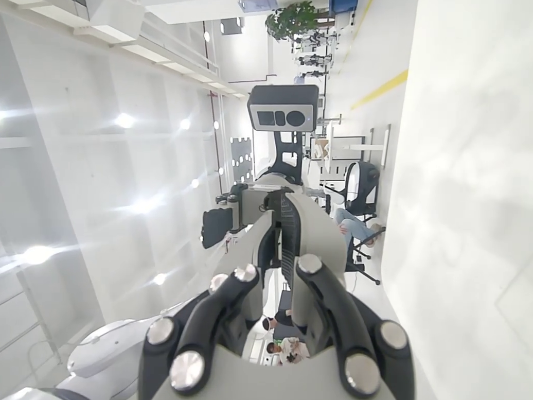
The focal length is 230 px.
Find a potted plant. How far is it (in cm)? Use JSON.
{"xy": [299, 17], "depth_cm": 443.8}
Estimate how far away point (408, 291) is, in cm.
36.7
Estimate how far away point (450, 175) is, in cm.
27.6
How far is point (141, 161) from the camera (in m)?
4.806
